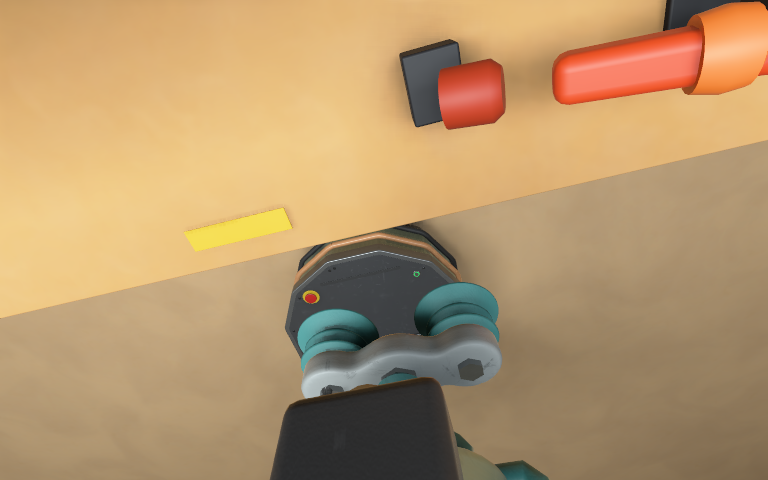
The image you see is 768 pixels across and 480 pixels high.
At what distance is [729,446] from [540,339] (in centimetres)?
145.7

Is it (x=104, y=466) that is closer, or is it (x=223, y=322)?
(x=223, y=322)

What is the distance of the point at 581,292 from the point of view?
56.23 inches

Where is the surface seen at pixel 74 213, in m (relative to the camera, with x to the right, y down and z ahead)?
(-0.281, -0.024, 0.344)

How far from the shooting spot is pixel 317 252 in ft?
3.84

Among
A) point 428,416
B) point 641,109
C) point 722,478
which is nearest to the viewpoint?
point 428,416

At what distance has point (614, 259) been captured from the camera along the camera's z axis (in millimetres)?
1351

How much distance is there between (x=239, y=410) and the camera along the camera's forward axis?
1.75 meters

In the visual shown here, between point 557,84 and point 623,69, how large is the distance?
3.0cm

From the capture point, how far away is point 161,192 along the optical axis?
1.101 feet

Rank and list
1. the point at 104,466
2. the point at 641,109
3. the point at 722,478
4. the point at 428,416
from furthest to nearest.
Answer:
1. the point at 722,478
2. the point at 104,466
3. the point at 641,109
4. the point at 428,416

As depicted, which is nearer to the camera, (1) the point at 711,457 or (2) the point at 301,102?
(2) the point at 301,102

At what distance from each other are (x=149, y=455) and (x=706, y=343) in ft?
8.69

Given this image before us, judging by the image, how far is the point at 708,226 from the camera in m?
1.29

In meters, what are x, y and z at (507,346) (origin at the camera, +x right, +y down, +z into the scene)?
(0.512, 0.442, 1.571)

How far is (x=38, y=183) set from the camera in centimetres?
32.8

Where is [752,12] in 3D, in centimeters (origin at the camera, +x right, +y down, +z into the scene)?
(15.9, -9.8, 16.3)

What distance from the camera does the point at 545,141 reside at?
1.051 ft

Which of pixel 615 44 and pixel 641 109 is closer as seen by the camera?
pixel 615 44

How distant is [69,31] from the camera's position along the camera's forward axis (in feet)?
0.88

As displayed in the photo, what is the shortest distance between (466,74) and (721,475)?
3087mm

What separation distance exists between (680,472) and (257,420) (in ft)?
7.72

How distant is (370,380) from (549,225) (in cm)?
127.5
